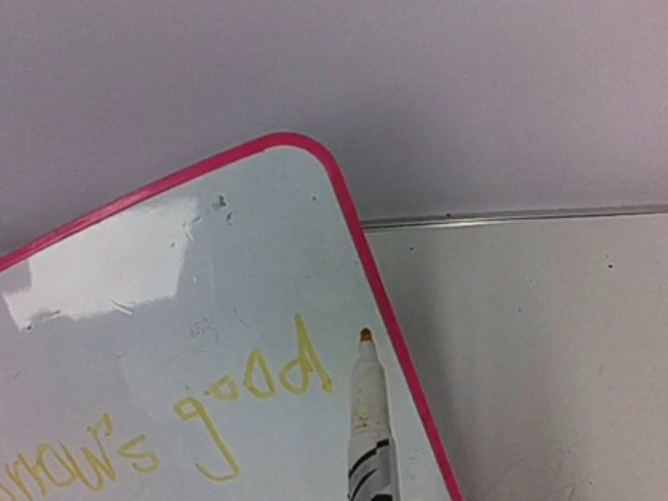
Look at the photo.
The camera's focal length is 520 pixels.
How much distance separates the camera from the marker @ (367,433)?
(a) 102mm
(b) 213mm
a

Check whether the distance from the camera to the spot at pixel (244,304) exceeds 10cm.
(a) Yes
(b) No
a

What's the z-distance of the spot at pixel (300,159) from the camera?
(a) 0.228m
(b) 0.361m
a

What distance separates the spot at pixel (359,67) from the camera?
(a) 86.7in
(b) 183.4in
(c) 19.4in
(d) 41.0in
c

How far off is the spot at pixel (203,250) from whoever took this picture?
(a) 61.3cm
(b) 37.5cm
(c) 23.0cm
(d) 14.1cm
c

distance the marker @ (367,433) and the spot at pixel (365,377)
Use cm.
1.9cm

